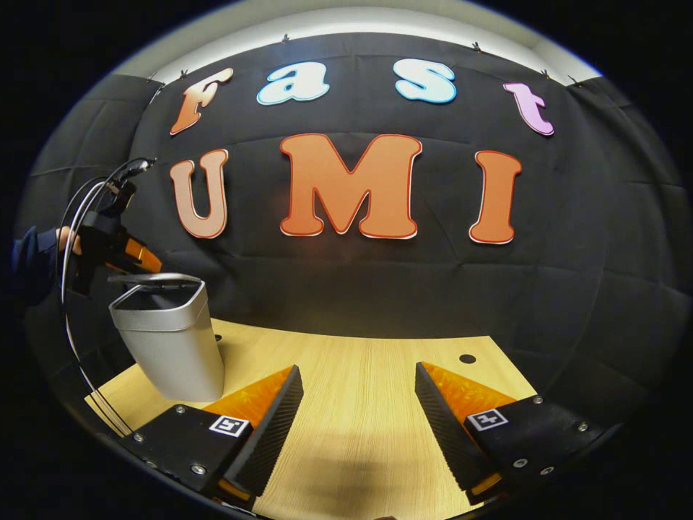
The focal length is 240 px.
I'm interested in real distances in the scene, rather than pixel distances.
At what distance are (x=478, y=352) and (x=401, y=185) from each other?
60.8cm

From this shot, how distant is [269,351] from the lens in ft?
2.070

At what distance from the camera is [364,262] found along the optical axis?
62.4cm

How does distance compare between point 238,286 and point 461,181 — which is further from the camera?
point 238,286

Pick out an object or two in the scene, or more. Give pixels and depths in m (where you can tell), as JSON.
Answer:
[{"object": "desk", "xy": [355, 405], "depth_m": 0.425}, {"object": "lid", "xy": [153, 278]}, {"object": "cable", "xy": [67, 319]}]

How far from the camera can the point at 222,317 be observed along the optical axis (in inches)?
30.34

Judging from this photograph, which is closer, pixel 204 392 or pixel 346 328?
pixel 204 392

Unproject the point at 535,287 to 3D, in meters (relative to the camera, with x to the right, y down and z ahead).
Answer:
(0.635, 0.098, 0.582)

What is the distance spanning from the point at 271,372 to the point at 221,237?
474 mm

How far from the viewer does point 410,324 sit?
679mm

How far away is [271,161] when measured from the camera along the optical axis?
1.839ft

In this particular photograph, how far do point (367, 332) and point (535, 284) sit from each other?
60.0 cm

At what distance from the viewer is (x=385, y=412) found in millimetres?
399

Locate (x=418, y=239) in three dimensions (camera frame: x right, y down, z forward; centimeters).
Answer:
(18.9, -6.2, 58.7)

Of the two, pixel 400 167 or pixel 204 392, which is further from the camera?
pixel 400 167

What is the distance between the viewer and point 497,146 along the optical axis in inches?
18.84

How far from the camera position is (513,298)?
60.8 centimetres

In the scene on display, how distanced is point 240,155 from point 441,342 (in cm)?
90.6
